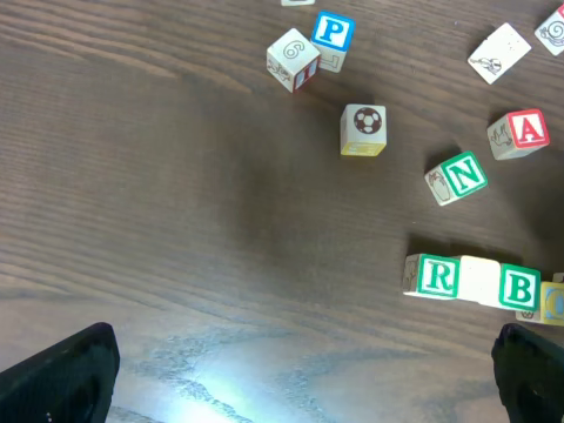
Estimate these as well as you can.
Up-down offset from the TCP line to the blue-lettered cube at (335, 27), per the wrist camera?
up by 7.1 centimeters

Up-down offset from the TCP line to the pale yellow-faced cube at (363, 118), per the wrist camera?
up by 1.0 centimeters

Does the blue-lettered cube at (335, 27) lie left or right of the jaws?
right

